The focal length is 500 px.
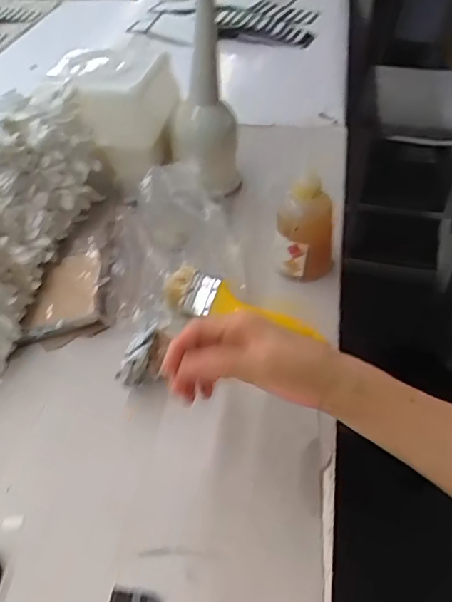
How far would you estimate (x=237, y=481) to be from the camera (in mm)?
427

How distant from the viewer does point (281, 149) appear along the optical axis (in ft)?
2.63

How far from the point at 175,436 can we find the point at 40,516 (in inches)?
4.98

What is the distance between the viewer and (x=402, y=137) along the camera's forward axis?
118.7 centimetres

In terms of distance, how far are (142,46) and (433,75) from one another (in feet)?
2.51

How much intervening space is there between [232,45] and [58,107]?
2.175ft

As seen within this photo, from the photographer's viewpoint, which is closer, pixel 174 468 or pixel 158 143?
pixel 174 468

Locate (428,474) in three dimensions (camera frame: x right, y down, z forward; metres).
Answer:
(0.160, 0.137, 0.408)

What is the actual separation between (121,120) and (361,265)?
1.03 m

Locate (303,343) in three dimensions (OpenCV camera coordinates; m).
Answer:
(0.058, 0.032, 0.383)

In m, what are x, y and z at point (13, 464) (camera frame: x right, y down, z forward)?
(-0.190, 0.146, 0.442)

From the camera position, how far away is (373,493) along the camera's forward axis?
2.118 ft

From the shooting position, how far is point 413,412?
0.39 metres

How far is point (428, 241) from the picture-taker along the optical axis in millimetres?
1686

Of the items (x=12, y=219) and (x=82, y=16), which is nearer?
(x=12, y=219)

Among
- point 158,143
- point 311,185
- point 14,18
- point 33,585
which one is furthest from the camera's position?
point 14,18

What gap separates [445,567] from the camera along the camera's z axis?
60.6 cm

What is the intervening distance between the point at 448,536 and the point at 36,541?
0.48 metres

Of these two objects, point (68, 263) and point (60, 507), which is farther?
point (68, 263)

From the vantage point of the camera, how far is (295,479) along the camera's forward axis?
42.8 centimetres

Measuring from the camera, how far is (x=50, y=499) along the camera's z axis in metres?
0.41

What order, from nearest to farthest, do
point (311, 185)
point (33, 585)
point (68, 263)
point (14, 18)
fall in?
point (33, 585) < point (311, 185) < point (68, 263) < point (14, 18)

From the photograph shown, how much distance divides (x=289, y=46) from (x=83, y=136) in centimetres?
63.5
